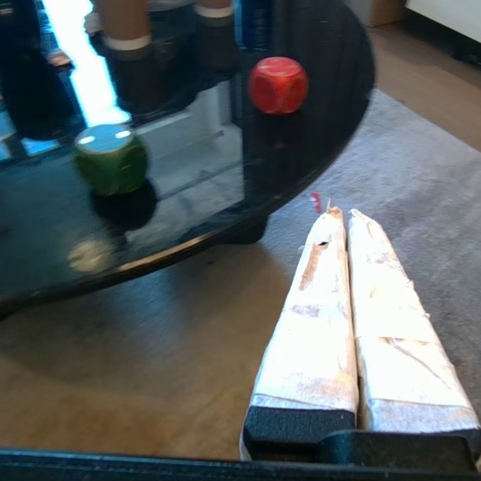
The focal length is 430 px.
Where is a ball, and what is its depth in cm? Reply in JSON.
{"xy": [277, 77], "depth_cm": 46.9}
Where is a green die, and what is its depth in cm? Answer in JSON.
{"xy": [111, 159], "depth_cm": 37.3}
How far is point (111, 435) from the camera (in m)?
0.677
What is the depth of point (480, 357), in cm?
81.7
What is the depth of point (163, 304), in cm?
83.2
